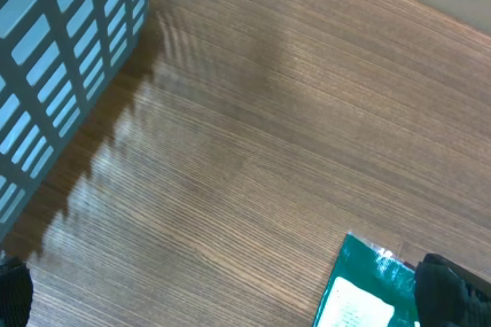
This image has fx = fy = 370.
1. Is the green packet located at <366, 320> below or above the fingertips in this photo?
In the photo, the green packet located at <366, 320> is below the fingertips.
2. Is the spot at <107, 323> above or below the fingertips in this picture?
The spot at <107, 323> appears below the fingertips in the picture.
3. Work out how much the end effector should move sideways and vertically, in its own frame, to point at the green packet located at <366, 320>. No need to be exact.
Go 11 centimetres to the right and 19 centimetres down.
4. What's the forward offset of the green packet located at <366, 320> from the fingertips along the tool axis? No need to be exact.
About 14 centimetres.
